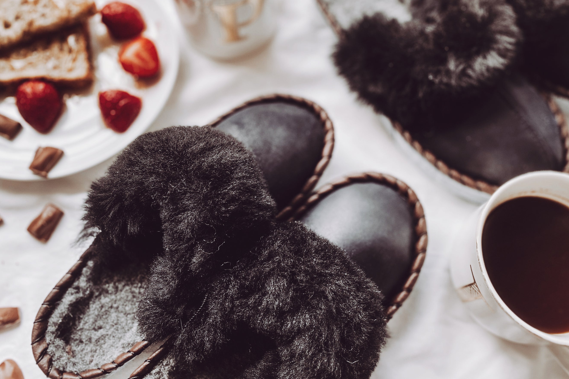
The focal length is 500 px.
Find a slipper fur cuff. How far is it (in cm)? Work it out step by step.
Location: (177, 194)
Endpoints: (84, 216), (262, 175)
Apparent size = sqrt((262 - 84)^2 + (216 - 175)^2) = 183 px
True size: about 10.8 cm
Depth = focal length * true size / apparent size = 500 * 10.8 / 183 = 29.5 cm
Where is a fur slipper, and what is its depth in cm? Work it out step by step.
Location: (140, 221)
Endpoints: (34, 353), (305, 100)
Apparent size = sqrt((305 - 34)^2 + (353 - 100)^2) = 371 px
True size: about 23.0 cm
Depth = focal length * true size / apparent size = 500 * 23.0 / 371 = 31.0 cm
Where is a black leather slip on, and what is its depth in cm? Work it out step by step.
Location: (124, 285)
Endpoints: (41, 368), (320, 107)
Apparent size = sqrt((320 - 41)^2 + (368 - 107)^2) = 382 px
True size: about 25.0 cm
Depth = focal length * true size / apparent size = 500 * 25.0 / 382 = 32.7 cm
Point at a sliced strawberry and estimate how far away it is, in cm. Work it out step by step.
Location: (39, 104)
Endpoints: (26, 82), (51, 128)
Apparent size = sqrt((51 - 26)^2 + (128 - 82)^2) = 52 px
True size: about 4.0 cm
Depth = focal length * true size / apparent size = 500 * 4.0 / 52 = 38.5 cm
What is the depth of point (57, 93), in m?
0.387
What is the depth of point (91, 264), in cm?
32.7
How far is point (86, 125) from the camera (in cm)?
38.6
